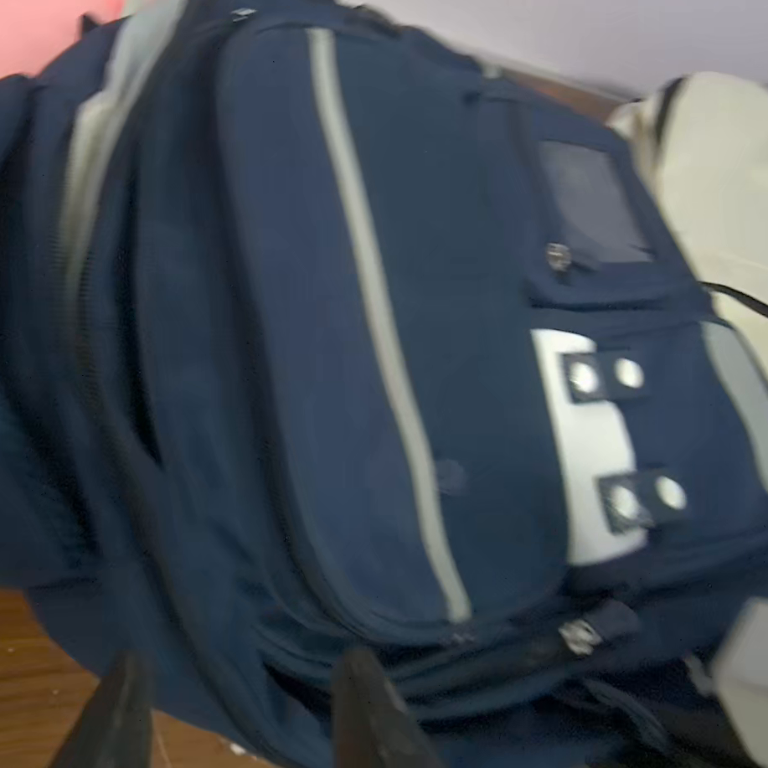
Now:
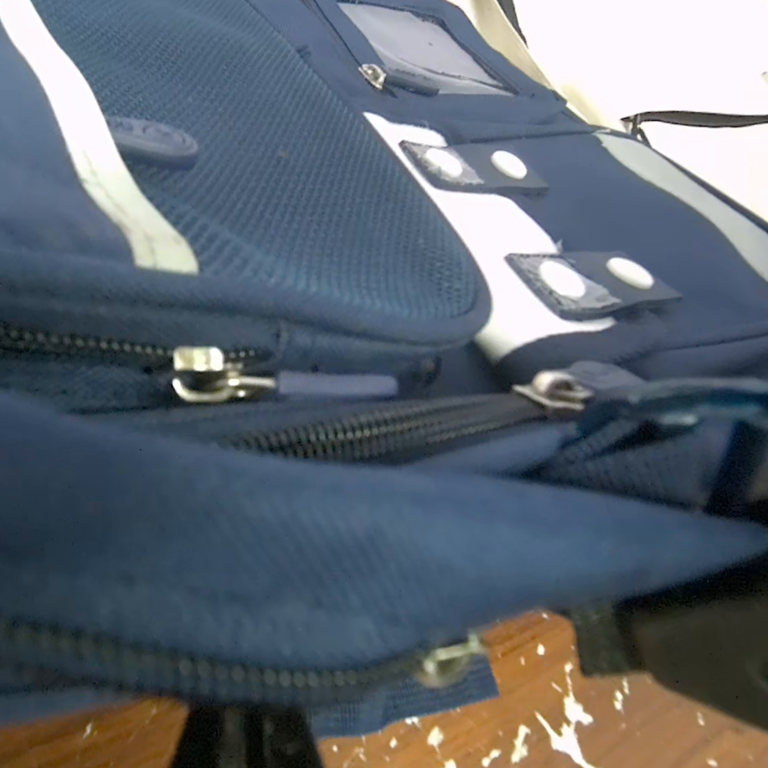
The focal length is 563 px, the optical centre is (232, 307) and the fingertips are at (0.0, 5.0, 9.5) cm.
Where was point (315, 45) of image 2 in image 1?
[521, 218]
